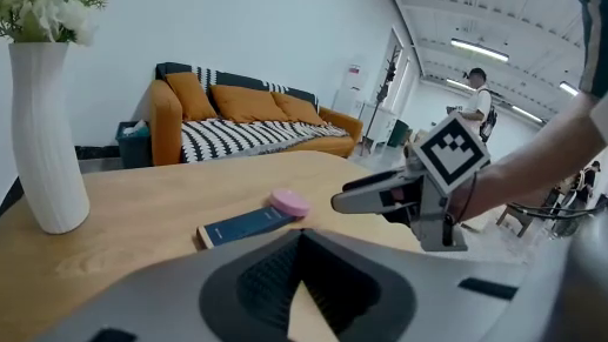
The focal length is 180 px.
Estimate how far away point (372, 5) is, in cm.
207.1
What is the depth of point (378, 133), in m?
2.92
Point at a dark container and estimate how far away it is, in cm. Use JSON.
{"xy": [133, 140], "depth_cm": 67.4}
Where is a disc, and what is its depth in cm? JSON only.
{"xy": [289, 203], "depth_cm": 30.5}
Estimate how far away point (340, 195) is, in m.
0.22
